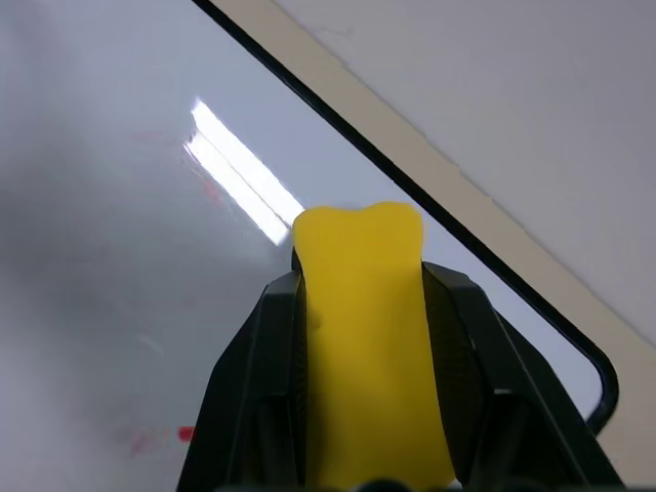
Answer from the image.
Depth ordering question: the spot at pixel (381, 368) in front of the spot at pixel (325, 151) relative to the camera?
Yes

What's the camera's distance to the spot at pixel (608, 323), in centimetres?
~11.8 cm

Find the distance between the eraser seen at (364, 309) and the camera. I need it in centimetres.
~9.1 cm

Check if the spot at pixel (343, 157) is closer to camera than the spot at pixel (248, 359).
No

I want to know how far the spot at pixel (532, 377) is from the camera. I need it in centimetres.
~6.3 cm

